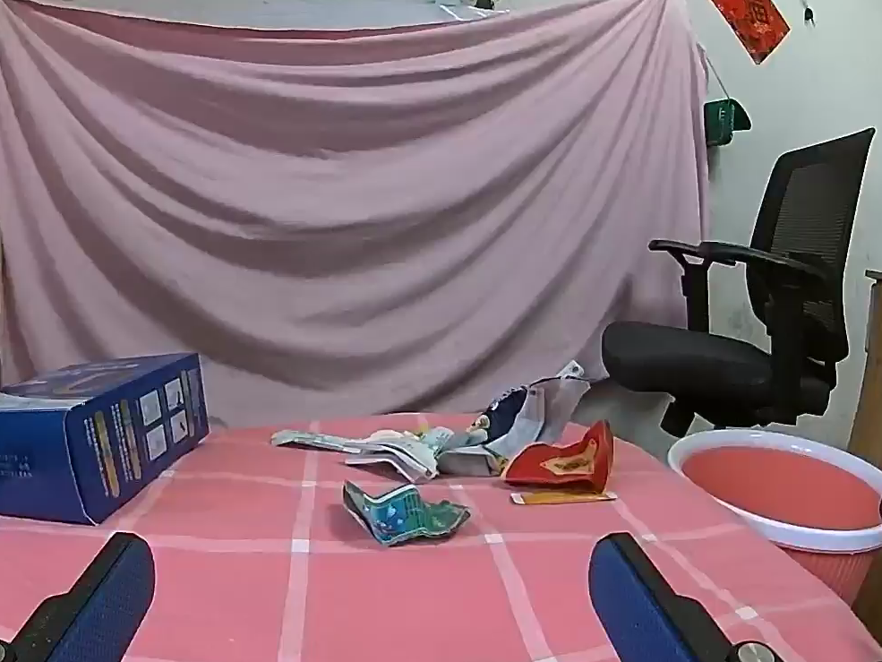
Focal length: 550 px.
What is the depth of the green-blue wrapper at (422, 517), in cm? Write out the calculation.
Real size ≈ 6.6 cm
Edge pixels: (350, 513), (468, 520)
Apparent size = √((468 - 350)² + (520 - 513)²) = 118 px
Distance from the camera = focal length × real size / apparent size = 550 × 6.6 / 118 = 30.8 cm
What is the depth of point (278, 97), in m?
1.09
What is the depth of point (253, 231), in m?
1.14
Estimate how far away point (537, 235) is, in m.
1.24
